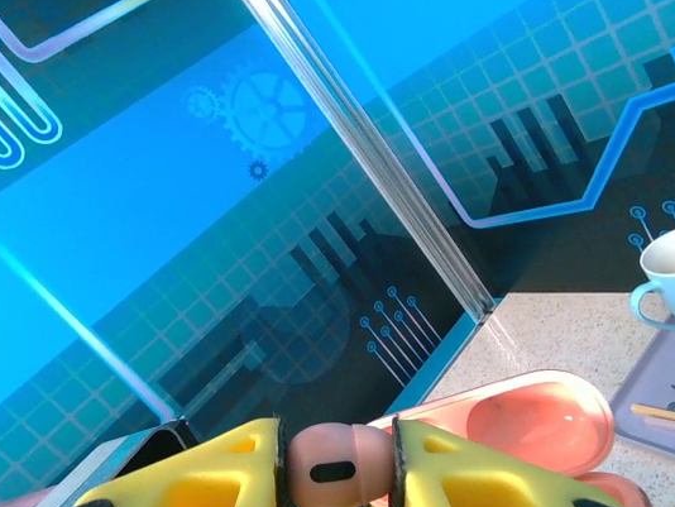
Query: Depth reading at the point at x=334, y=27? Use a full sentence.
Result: The picture puts the point at x=334, y=27 at a depth of 737 millimeters.
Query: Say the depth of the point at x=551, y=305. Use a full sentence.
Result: The camera sees the point at x=551, y=305 at a depth of 758 millimeters.
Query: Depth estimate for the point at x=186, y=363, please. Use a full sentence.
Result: Relative to the camera, the point at x=186, y=363 sits at a depth of 675 millimeters.
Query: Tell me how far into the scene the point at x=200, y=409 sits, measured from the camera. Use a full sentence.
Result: In this image, the depth of the point at x=200, y=409 is roughly 678 millimeters.
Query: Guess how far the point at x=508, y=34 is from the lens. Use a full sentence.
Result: The distance from the camera to the point at x=508, y=34 is 562 millimeters.
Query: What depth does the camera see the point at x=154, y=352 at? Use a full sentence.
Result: The point at x=154, y=352 has a depth from the camera of 658 millimeters.
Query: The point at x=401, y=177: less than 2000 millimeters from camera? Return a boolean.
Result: True
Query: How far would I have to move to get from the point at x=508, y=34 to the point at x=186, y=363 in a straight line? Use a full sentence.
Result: The segment joining the point at x=508, y=34 and the point at x=186, y=363 has a length of 576 millimeters.
